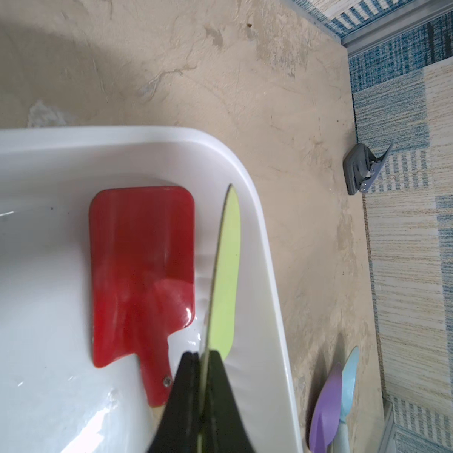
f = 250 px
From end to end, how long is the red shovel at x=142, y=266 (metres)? 0.107
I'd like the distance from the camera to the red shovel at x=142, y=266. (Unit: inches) 5.7
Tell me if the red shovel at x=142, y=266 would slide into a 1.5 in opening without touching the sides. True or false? False.
